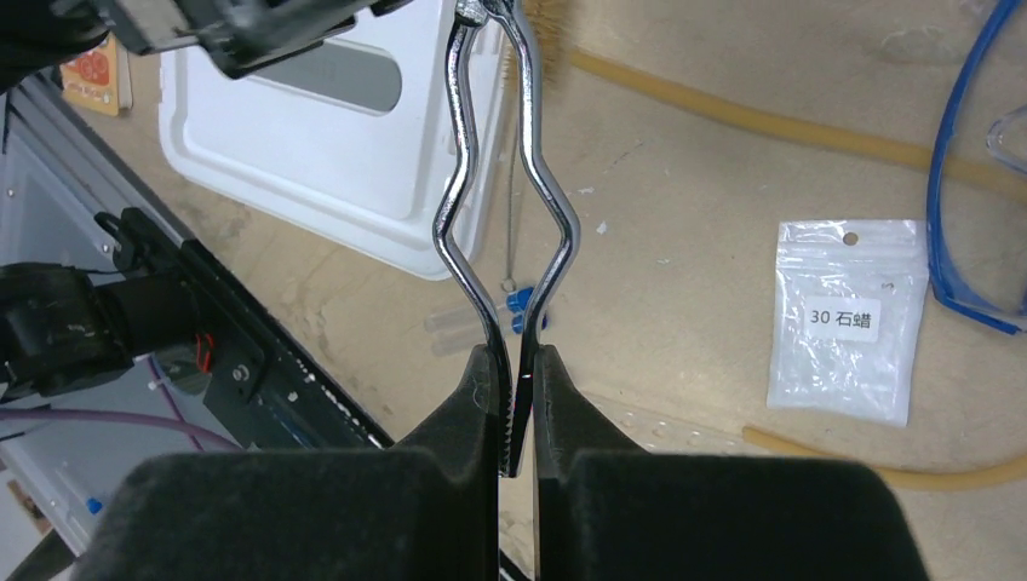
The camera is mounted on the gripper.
Query: Suppose a robot must pull the small packet at [854, 275], not push it, so it lines up with the image centre. Which side of the small packet at [854, 275] should the gripper hold, right or left?
Result: Left
Query: Moving the tan rubber tube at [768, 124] away from the photo's centre by pulling: which side is the puller on, left or right?
Result: Right
Query: Hooking the tan rubber tube and towing it rightward across the picture would take it which way, toward the centre or away from the centre?
Result: Away from the centre
